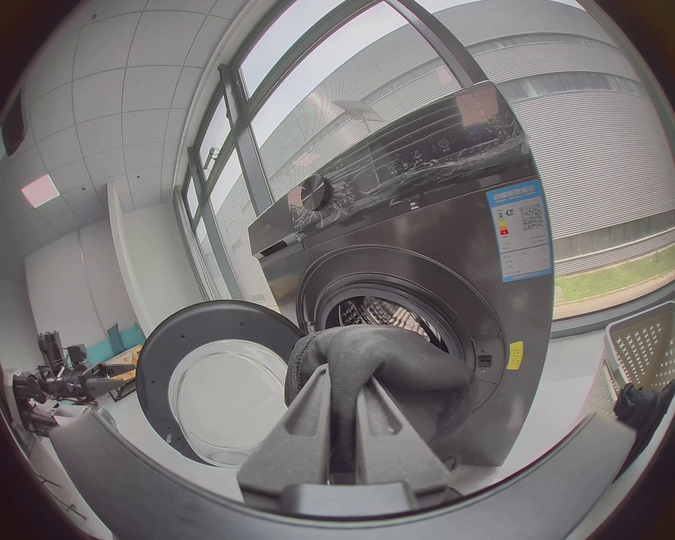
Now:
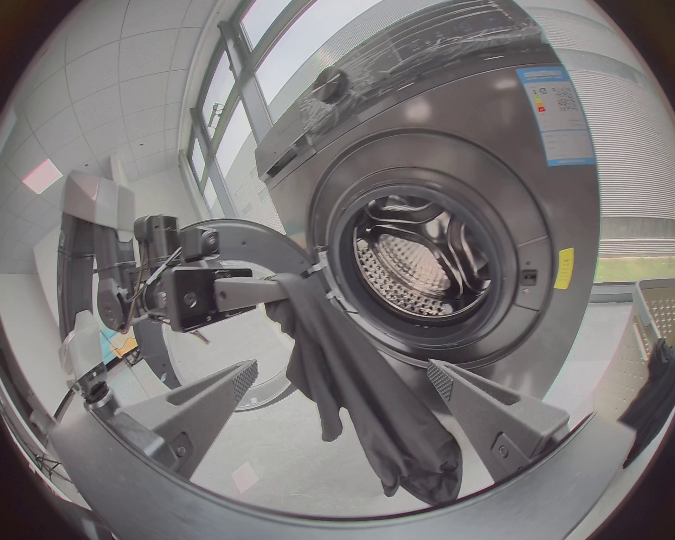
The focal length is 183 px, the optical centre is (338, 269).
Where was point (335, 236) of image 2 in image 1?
[322, 317]
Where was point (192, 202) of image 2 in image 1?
[184, 238]
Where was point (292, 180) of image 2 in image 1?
[283, 265]
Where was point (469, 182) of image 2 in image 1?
[432, 292]
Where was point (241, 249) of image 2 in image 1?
[238, 329]
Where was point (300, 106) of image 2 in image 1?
[290, 203]
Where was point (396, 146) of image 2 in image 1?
[372, 257]
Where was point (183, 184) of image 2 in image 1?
[176, 220]
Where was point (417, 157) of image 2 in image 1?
[389, 268]
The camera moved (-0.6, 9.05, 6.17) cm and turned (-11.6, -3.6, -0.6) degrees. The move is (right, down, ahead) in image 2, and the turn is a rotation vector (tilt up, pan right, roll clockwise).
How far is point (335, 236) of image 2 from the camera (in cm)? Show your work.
Match in image 1: (322, 317)
Lens distortion: small
Corrected for the turn = (322, 317) rotated by (11.6, 3.6, 0.6) degrees = (334, 279)
Shift in y = 279 - 236 = 43 px
Pixels from centre = 279 - 269 = 10 px
Depth = (focal length × move down - pixels from centre × move ahead) / shift = (183 × 9.05 - 10 × 6.17) / 43 = (1656.15 - 61.7) / 43 = 1594.45 / 43 = 37.1 cm
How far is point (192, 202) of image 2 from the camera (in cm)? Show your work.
Match in image 1: (184, 238)
Lens distortion: too large to triangulate
Depth ≈ 286.3 cm
